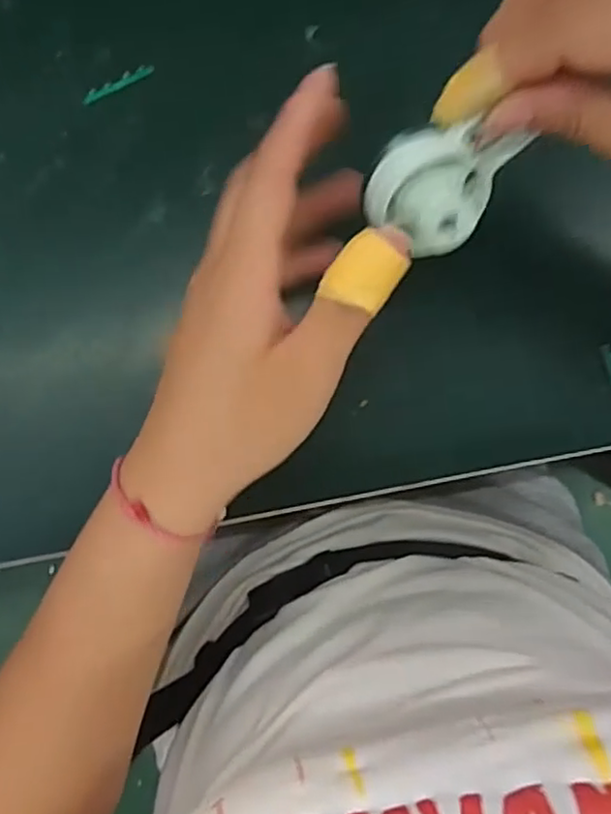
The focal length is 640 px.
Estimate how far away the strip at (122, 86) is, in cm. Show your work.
Opposite edges: (82, 103), (154, 66)
Real size ≈ 3.9 cm
Size in pixels = √((154 − 82)² + (103 − 66)²) = 81 px
Depth = focal length × real size / size in pixels = 640 × 3.9 / 81 = 30.8 cm
